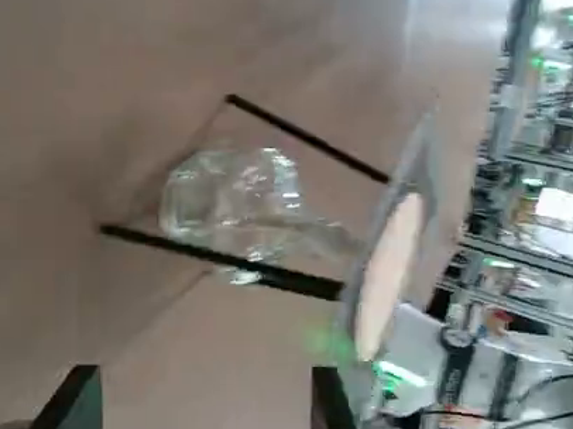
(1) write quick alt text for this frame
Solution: A blurry wrist-camera view of a clear, shiny object between two black bars on a brownish surface, with cluttered equipment and green lights at the right.
(2) Measured only along the gripper's pointing direction, how far away from the fingertips is the point at (232, 203)?
Solution: 14.4 cm.
(3) How big is the sideways gap from the hand to the point at (232, 203), and which way?
Solution: Right by 0.3 cm.
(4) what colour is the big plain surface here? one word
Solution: Brown
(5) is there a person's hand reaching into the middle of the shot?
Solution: No, there's no hand reaching in there.
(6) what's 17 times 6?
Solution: 17 times 6 is 102.
